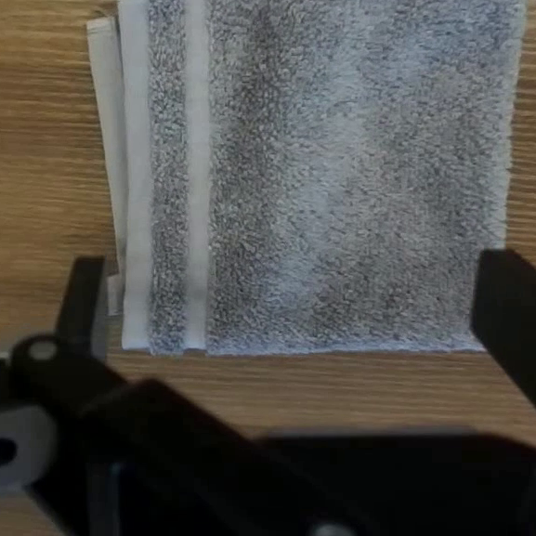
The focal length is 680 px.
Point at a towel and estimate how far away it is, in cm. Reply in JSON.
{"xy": [321, 71], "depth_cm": 26.5}
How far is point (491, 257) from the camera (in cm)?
15.4
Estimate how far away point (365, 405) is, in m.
0.33
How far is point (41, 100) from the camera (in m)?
0.32
